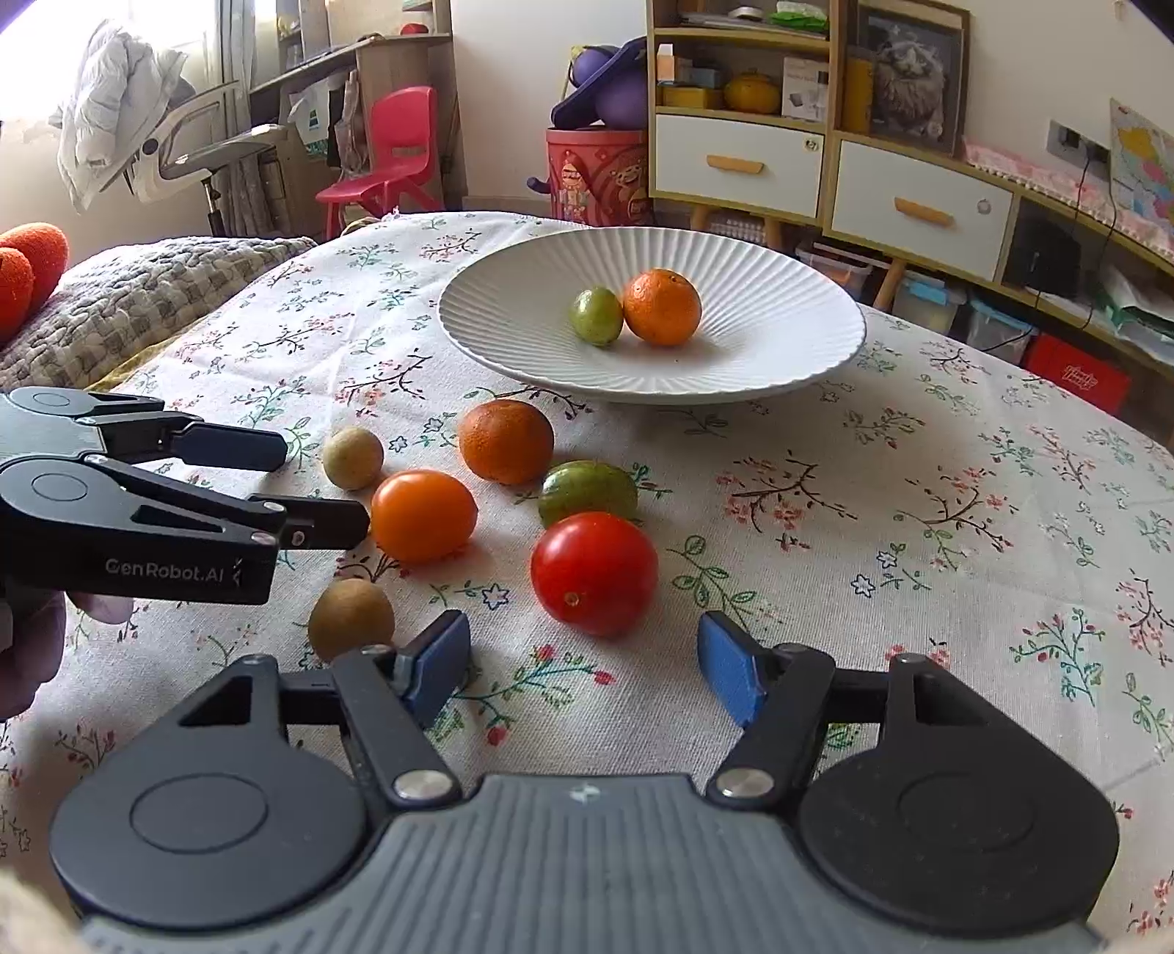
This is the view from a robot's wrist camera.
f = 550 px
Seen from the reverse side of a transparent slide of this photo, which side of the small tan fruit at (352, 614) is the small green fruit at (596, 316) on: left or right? left
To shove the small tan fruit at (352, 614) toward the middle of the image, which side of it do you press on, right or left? left
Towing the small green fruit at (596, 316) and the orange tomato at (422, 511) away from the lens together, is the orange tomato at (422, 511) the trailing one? yes
